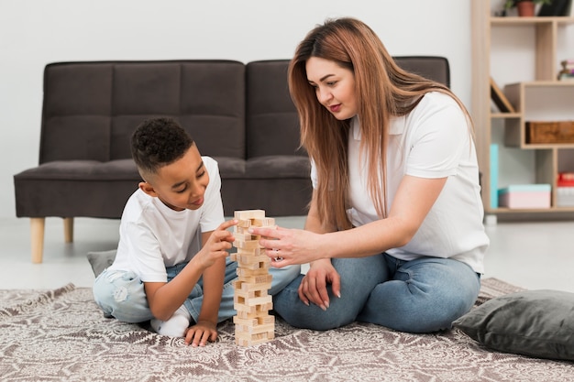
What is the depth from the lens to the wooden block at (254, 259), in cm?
158.4
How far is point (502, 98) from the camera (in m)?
4.43
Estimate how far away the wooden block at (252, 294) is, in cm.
161.0
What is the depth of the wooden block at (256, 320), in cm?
164.6
